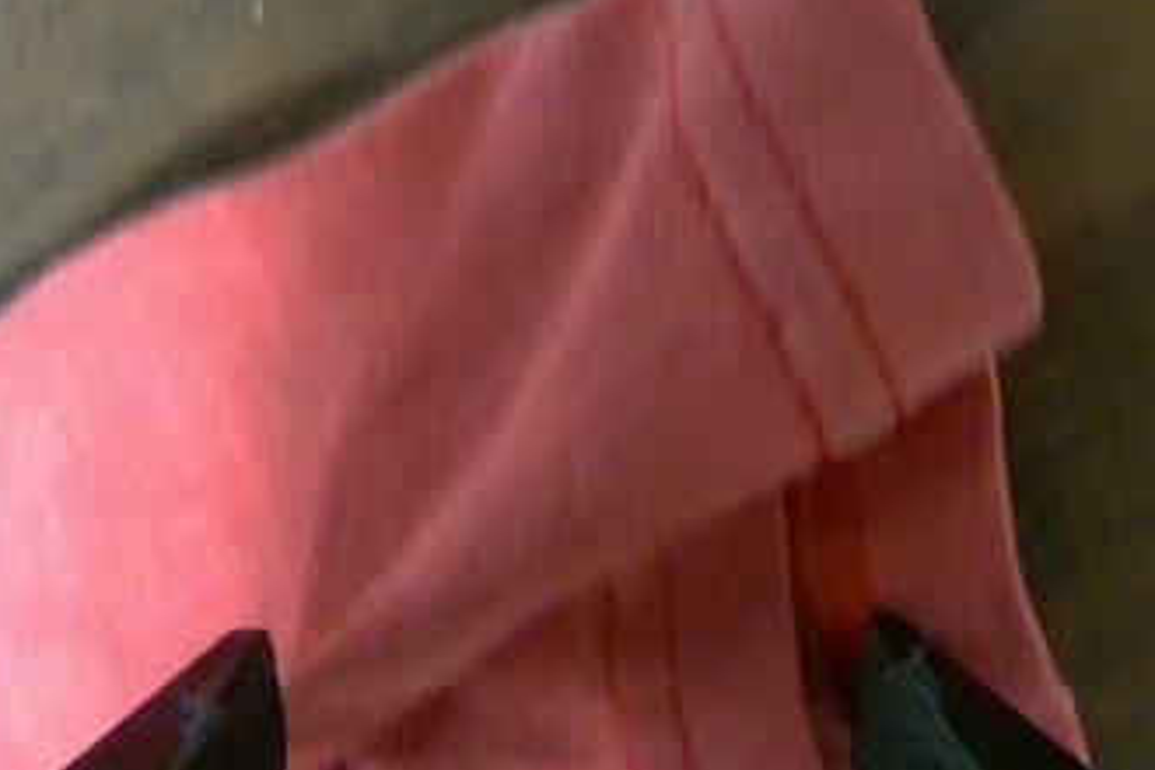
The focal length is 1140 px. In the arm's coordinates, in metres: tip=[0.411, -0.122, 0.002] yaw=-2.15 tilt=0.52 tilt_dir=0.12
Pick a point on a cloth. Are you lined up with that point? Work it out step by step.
Cloth: pixel (512, 393)
Where the gripper would land: (585, 690)
Gap right in the image: about -0.006 m
Gap up in the image: about 0.026 m
Image right, in the arm's axes = (cos(yaw), sin(yaw)) = (cos(-2.15), sin(-2.15)) = (-0.547, -0.837)
Image up, in the arm's axes = (-sin(yaw), cos(yaw)) = (0.837, -0.547)
Move = gap right * image right + gap up * image up = -0.006 * (-0.547, -0.837) + 0.026 * (0.837, -0.547) = (0.025, -0.009) m
Target = tip + move = (0.411, -0.122) + (0.025, -0.009) = (0.436, -0.131) m
Distance to move = sqrt(0.025^2 + (-0.009)^2) = 0.027 m
Lined up (within 0.02 m)? 0.027 >= 0.02, so no
